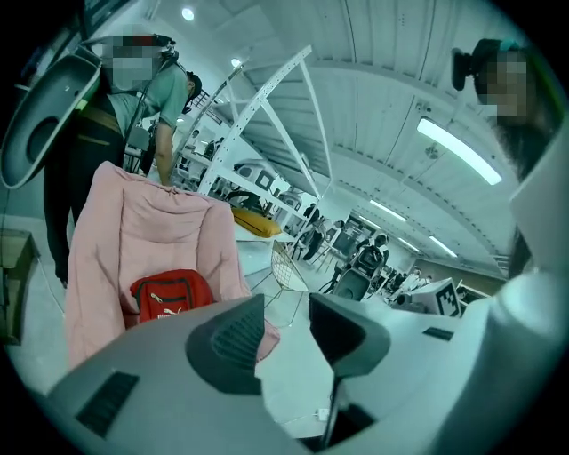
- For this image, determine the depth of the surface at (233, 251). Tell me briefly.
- The surface at (233, 251) is at a depth of 60.7 cm.
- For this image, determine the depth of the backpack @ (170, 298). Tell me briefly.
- The backpack @ (170, 298) is at a depth of 34.1 cm.
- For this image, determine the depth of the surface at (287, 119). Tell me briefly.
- The surface at (287, 119) is at a depth of 119.6 cm.
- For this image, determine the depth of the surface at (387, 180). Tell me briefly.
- The surface at (387, 180) is at a depth of 264.8 cm.
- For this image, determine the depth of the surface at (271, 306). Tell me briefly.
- The surface at (271, 306) is at a depth of 137.7 cm.
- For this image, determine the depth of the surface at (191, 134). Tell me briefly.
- The surface at (191, 134) is at a depth of 75.5 cm.
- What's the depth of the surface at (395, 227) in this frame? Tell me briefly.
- The distance between the lens and the surface at (395, 227) is 365.6 cm.
